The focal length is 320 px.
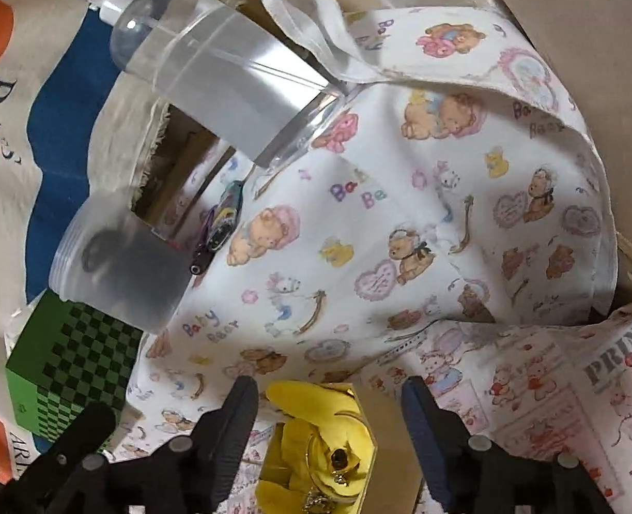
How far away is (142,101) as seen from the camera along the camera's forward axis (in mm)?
183

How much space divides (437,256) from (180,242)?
0.221 metres

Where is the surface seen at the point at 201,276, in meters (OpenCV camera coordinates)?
(-0.074, 0.011, 0.197)

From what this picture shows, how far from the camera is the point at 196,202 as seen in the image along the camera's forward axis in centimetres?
27.2

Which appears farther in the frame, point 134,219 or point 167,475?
point 134,219

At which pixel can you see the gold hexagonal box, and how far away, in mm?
[385,469], 128 mm

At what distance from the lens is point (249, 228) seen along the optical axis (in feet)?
0.551

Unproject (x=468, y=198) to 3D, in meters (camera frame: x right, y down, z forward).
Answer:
(0.084, -0.035, 0.160)

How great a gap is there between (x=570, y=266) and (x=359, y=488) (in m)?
0.231

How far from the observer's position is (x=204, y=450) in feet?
0.228

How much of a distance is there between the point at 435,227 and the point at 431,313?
84 mm

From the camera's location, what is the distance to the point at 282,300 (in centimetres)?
18.5

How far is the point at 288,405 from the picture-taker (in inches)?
7.94

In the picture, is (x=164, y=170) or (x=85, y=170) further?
(x=164, y=170)

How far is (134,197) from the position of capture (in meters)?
0.236

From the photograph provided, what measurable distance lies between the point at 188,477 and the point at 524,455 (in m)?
0.160

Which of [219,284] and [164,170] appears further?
[164,170]

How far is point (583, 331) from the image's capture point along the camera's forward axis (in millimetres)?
129
